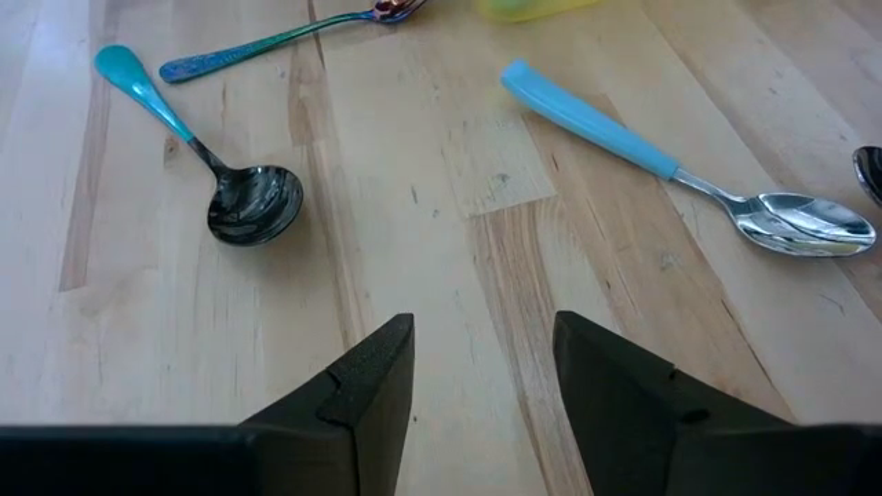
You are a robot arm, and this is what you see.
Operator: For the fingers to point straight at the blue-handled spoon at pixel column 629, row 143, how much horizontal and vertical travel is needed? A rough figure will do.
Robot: 69 mm to the right, then 34 mm up
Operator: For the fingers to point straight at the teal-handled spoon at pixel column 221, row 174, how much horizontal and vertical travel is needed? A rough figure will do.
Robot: 114 mm to the left, then 19 mm up
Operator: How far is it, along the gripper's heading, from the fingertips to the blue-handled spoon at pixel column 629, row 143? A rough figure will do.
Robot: 99 mm
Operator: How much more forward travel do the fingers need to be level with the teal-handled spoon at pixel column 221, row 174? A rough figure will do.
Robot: 108 mm
